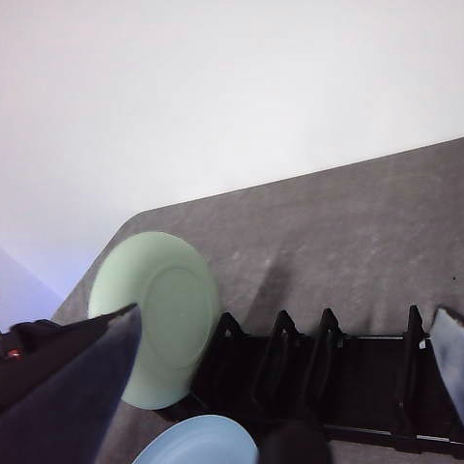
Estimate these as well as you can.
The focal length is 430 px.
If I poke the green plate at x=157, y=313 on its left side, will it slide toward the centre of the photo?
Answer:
Yes
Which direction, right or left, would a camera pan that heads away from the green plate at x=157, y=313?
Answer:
Right
